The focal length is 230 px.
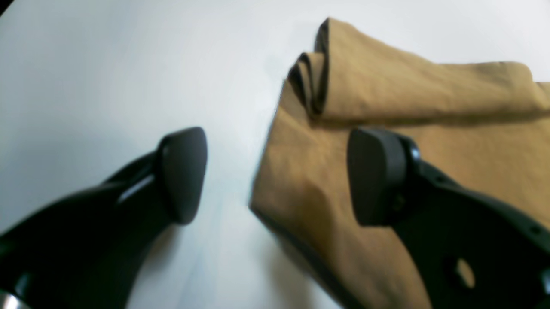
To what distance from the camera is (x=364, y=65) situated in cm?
15.9

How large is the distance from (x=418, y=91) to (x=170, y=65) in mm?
176

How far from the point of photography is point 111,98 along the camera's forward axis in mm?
155

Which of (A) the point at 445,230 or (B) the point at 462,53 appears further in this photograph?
(B) the point at 462,53

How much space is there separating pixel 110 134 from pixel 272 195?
11.1 centimetres

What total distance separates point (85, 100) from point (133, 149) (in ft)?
0.159

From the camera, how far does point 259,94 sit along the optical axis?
171 mm

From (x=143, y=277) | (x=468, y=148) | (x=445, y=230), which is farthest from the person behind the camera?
(x=468, y=148)

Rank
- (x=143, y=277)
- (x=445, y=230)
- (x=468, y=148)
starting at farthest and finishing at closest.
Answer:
(x=468, y=148) > (x=143, y=277) > (x=445, y=230)

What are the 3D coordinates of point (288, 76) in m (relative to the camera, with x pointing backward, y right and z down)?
(-0.168, 0.007, -0.058)

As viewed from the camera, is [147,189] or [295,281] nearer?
[147,189]

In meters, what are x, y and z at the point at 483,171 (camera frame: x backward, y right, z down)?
(-0.173, 0.152, 0.011)

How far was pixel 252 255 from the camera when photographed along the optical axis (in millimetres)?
138

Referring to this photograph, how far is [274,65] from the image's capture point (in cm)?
18.0

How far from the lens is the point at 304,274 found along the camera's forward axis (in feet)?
0.451

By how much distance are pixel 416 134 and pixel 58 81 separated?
0.246 meters

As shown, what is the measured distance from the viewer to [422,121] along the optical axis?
0.170 meters

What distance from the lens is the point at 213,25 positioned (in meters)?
0.183

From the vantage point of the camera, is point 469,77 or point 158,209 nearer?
point 158,209

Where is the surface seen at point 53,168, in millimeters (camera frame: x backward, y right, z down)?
(-138, -135, 7)

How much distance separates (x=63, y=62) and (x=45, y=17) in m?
0.043

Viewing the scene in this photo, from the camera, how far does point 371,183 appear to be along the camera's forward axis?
0.081 m

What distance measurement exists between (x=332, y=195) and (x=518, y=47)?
26.6 cm
